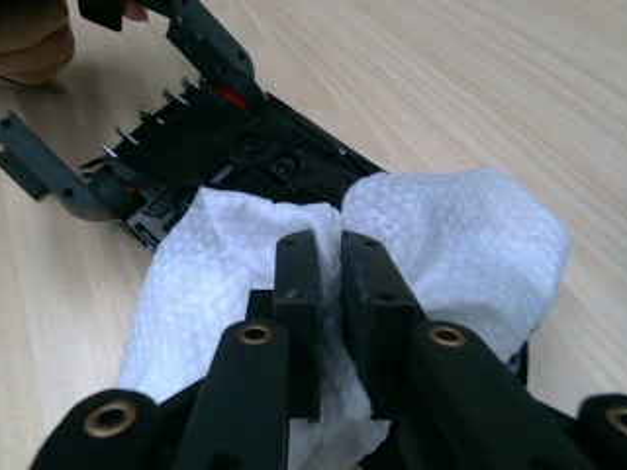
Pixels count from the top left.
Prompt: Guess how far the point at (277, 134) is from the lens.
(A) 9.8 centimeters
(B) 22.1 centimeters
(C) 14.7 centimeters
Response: C

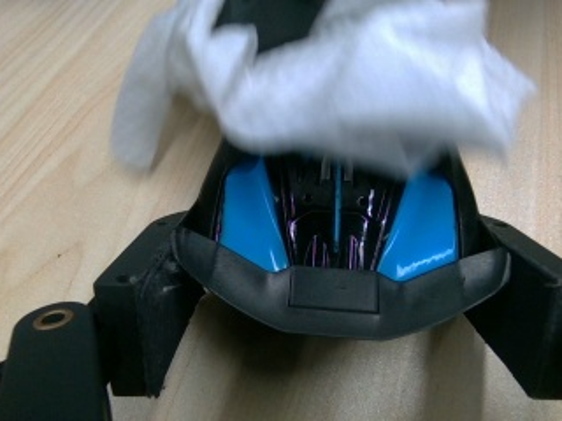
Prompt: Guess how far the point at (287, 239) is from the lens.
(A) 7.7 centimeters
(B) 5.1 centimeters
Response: A

